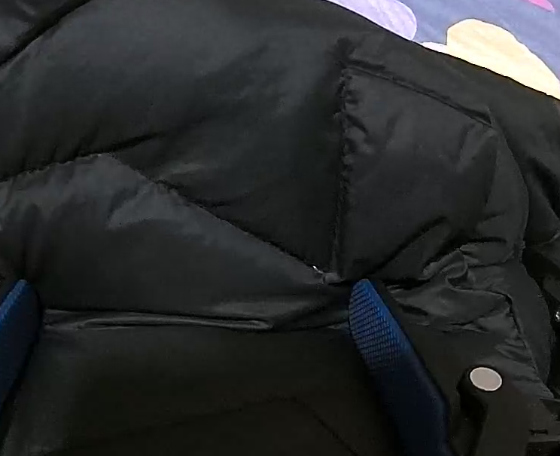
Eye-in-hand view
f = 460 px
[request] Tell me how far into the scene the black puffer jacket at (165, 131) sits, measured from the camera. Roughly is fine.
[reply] 0.10 meters
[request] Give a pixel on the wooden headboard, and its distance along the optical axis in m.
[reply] Wooden headboard not found
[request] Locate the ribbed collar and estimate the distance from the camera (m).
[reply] Ribbed collar not found
